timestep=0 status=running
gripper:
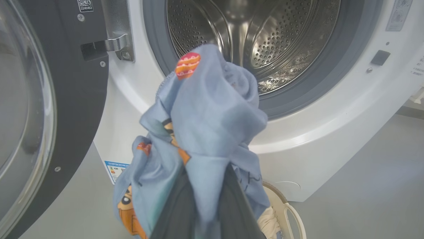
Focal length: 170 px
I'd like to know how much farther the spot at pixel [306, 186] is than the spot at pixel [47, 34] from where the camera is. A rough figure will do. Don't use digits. thirty-four centimetres
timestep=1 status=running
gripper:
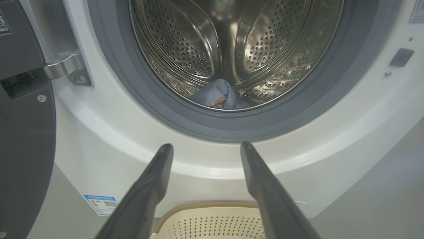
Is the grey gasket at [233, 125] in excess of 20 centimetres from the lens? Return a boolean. true
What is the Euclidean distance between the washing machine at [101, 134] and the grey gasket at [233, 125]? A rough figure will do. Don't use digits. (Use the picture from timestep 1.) nineteen centimetres
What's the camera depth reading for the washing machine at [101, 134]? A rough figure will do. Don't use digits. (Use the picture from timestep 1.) twenty-four centimetres
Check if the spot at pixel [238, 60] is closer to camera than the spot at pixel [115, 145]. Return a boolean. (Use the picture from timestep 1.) false
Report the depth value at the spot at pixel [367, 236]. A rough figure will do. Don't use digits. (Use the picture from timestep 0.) fifty centimetres
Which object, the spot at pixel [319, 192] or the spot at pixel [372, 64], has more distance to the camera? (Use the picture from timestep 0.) the spot at pixel [319, 192]
